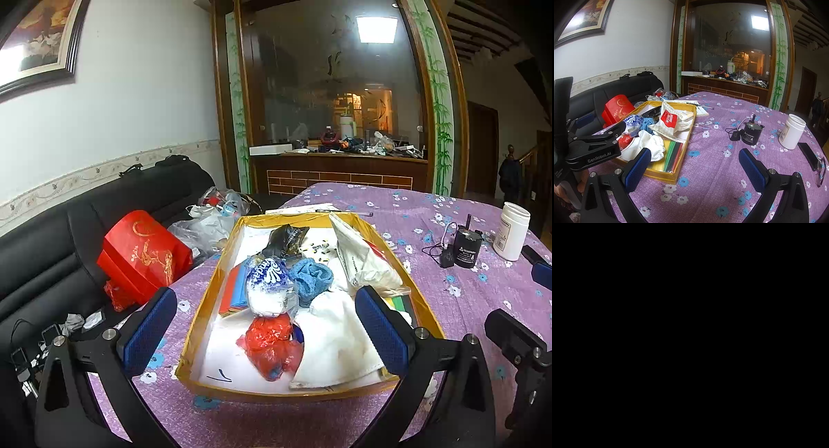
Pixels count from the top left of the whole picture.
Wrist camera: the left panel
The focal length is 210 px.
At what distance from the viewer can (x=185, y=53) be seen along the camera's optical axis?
124.3cm

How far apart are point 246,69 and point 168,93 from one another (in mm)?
599

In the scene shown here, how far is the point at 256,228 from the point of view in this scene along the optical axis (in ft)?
1.308

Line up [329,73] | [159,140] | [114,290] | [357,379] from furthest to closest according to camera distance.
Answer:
[159,140] → [329,73] → [114,290] → [357,379]

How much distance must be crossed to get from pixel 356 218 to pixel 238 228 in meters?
0.215

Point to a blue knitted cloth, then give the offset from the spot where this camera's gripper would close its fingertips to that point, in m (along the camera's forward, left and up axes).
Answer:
(311, 277), offset (0.082, -0.048, -0.019)

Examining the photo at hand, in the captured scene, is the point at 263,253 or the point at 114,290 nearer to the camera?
the point at 263,253

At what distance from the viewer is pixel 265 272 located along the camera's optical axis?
198 millimetres

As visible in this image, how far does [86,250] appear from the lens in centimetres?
67.7

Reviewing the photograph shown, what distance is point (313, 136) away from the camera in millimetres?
1395

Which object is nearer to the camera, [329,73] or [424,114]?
[424,114]

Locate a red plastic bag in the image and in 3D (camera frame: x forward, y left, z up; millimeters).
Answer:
(273, 342), at (159, -7, -98)

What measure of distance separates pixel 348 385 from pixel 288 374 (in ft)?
0.182

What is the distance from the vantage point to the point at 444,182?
3.392 feet

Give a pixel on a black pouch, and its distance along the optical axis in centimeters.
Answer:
[283, 238], 30.9 centimeters

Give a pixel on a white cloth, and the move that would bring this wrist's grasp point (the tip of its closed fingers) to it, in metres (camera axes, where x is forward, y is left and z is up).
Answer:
[340,339], offset (0.016, -0.061, -0.058)

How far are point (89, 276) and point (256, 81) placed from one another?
5.273 ft

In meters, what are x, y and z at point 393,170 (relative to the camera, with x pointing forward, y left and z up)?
(1.054, -0.752, 0.322)

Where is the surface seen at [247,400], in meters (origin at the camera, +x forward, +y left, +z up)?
(0.124, 0.014, -0.137)

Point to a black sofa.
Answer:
(52,248)

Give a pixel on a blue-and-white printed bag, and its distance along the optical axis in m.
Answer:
(268, 279), 0.192 m

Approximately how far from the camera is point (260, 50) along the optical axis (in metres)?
1.259

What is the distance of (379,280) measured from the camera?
6.47 inches
